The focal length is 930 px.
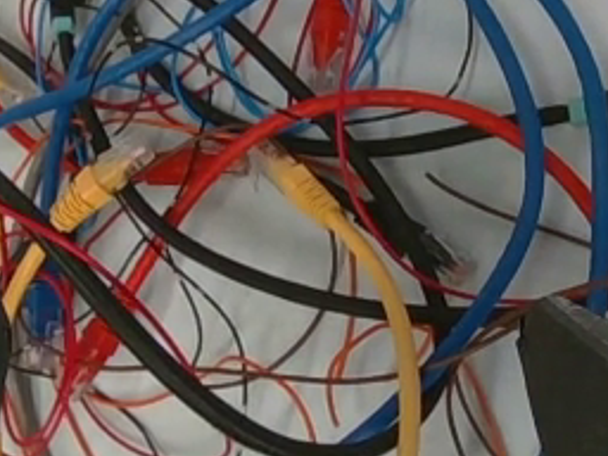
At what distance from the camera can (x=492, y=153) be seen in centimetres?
31.5

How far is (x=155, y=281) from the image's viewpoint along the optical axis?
14.10 inches

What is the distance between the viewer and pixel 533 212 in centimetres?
27.5

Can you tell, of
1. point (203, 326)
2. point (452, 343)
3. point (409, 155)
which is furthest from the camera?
point (203, 326)

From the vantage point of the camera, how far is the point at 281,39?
0.35 m

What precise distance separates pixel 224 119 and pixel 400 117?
0.219 ft

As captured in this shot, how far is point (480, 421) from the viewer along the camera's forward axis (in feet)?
1.02

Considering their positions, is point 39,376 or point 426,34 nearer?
point 426,34

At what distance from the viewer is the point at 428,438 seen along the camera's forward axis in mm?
317

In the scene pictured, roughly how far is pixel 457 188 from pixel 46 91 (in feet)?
0.54

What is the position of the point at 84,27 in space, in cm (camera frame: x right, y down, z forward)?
(-8.9, -8.1, 37.0)

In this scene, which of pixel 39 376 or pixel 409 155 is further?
pixel 39 376

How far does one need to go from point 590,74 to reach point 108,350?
0.19 metres

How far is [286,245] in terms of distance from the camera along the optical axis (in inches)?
13.33

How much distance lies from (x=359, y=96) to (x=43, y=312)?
0.14 m

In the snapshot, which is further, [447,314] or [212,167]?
[212,167]

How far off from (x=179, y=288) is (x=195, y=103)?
0.07m

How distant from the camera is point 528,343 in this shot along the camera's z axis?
15.1 cm

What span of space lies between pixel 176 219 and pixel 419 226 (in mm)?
85

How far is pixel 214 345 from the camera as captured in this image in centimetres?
34.7

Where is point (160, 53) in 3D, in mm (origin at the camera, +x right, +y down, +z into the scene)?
(-49, -60, 315)

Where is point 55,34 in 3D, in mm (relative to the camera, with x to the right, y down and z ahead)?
(-98, -77, 362)

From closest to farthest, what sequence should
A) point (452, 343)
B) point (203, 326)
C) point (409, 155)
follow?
point (452, 343), point (409, 155), point (203, 326)
